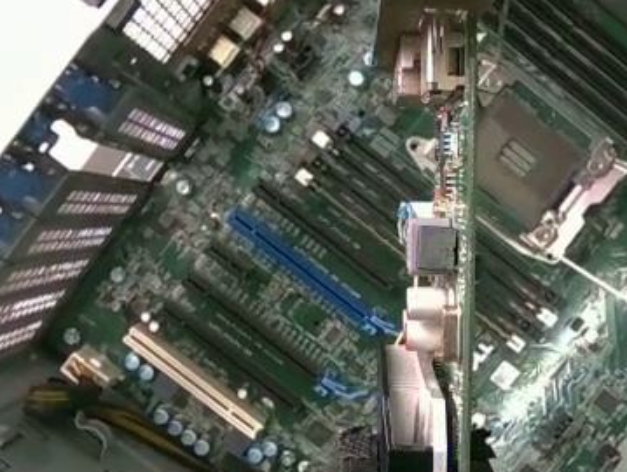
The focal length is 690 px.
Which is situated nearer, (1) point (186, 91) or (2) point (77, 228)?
(2) point (77, 228)

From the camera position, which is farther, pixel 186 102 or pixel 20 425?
pixel 186 102

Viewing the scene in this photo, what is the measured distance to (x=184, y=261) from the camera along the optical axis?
0.38 meters

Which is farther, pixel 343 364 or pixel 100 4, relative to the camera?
pixel 343 364

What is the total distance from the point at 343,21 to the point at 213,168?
10.3 centimetres

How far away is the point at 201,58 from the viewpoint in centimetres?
35.4

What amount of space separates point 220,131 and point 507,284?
17.3 centimetres

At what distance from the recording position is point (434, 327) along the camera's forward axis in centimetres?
14.0

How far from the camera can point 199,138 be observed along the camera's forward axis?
372mm

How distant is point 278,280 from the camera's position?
371 mm

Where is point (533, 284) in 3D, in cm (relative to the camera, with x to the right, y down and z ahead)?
(11.7, 2.5, 35.6)

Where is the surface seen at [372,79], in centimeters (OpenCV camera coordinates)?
(3.2, -8.2, 36.4)

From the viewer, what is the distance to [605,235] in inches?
14.11

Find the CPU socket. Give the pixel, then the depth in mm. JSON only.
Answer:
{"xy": [544, 170], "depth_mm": 357}

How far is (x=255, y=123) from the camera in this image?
1.214 feet

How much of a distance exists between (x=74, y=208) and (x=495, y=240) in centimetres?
20.8

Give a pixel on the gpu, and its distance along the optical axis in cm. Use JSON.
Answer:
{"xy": [440, 266], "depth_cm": 13.3}

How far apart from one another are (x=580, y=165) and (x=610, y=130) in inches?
1.00

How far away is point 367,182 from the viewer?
36.2cm
